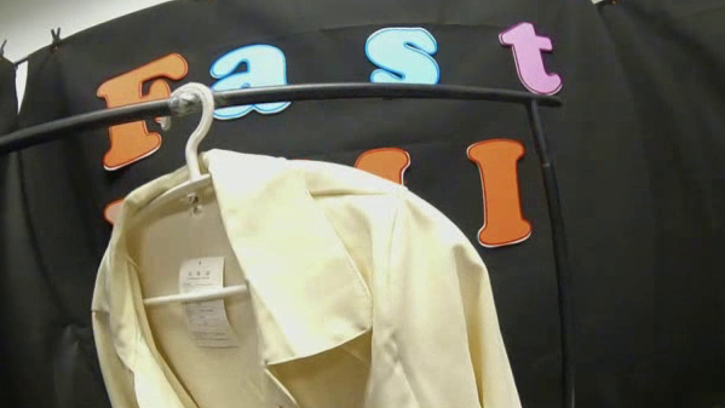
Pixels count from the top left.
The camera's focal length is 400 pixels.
The picture puts the spot at [558, 155] at a depth of 1.001 m.
The picture puts the spot at [303, 271] at a depth of 0.246 m.
The picture puts the spot at [496, 84] at a depth of 1.010 m.
The depth of the spot at [588, 154] is 1.007 m.
The spot at [225, 241] has a depth from the camera of 0.326 m.
The spot at [496, 84] and the spot at [588, 154] are 0.360 m apart.
